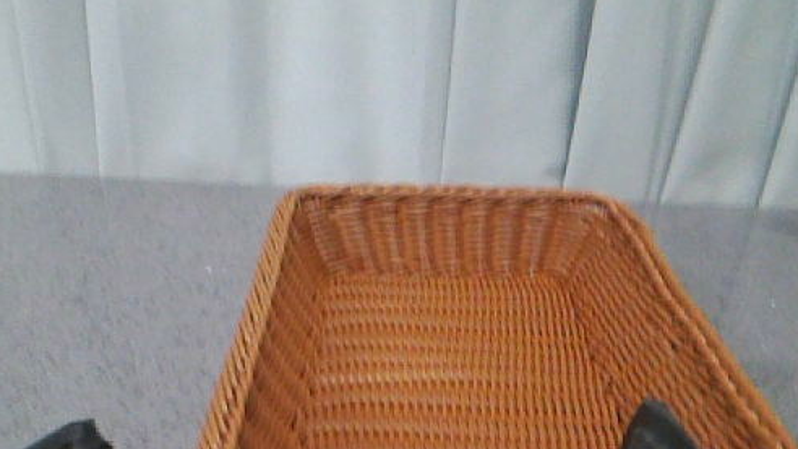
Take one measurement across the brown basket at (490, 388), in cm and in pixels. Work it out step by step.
True size ≈ 24.4 cm
Edge pixels: (218, 387), (755, 387)
Apparent size = 755 − 218 = 537 px
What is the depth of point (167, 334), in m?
0.507
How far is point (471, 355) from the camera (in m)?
0.482
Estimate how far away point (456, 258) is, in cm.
57.2
